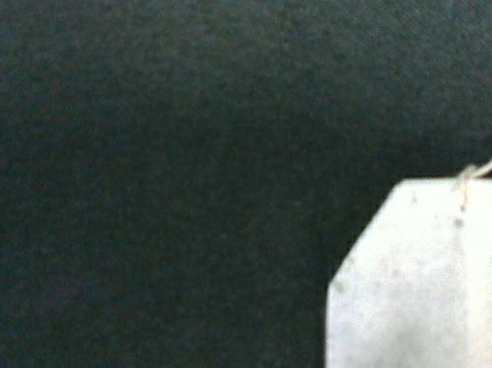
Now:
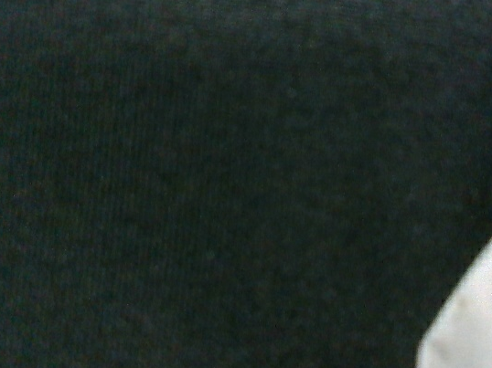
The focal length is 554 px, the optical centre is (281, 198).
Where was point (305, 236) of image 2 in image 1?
[278, 225]
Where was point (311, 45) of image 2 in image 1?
[281, 117]
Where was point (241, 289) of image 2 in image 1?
[242, 256]
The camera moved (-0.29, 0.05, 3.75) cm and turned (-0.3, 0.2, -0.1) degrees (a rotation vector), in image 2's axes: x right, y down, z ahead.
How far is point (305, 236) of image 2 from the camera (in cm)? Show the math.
Same point in image 1: (278, 225)
Lens distortion: small
Corrected for the turn = (278, 225) rotated by (0.3, -0.2, 0.1) degrees = (276, 222)
Parallax in x = 276 - 305 = -29 px
Pixels from centre = 276 - 281 = -5 px
Depth = (focal length * move right - pixels from centre * move ahead) / parallax = (554 * (-0.29) - (-5) * 3.75) / (-29) = (-160.66 - (-18.75)) / (-29) = -141.91 / (-29) = 4.9 cm
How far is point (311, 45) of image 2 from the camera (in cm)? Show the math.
Same point in image 1: (281, 117)
Lens distortion: small
Corrected for the turn = (281, 117) rotated by (0.3, -0.2, 0.1) degrees = (279, 114)
Parallax in y = 114 - 45 = 69 px
Pixels from centre = 114 - 198 = -84 px
Depth = (focal length * move down - pixels from centre * move ahead) / parallax = (554 * 0.05 - (-84) * 3.75) / 69 = (27.7 - (-315)) / 69 = 342.7 / 69 = 5.0 cm
